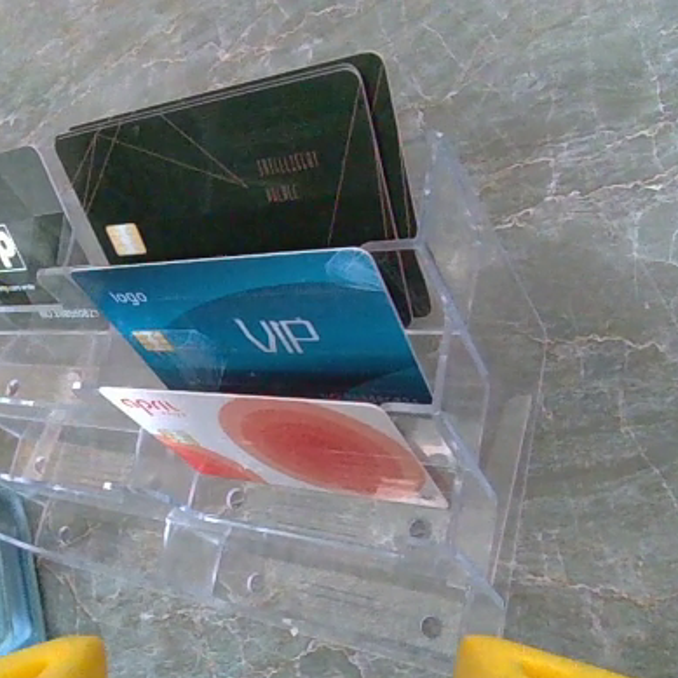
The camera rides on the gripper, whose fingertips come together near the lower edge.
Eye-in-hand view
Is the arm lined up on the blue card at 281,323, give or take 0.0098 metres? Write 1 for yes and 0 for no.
0
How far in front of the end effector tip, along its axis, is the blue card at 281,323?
Approx. 3.1 inches.
